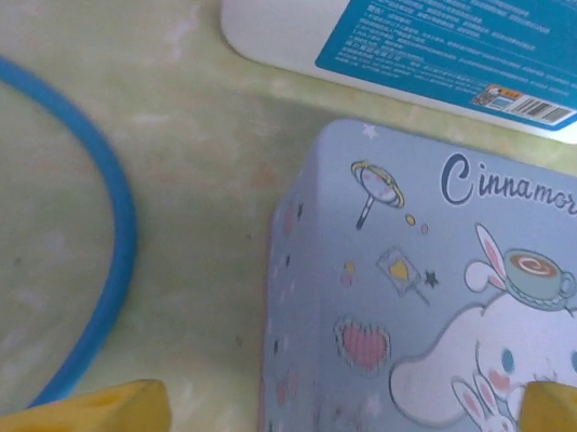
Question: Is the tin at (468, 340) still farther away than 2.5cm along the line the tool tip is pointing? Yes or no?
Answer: yes

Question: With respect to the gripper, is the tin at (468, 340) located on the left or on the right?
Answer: right

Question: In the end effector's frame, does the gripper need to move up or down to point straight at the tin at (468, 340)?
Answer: down

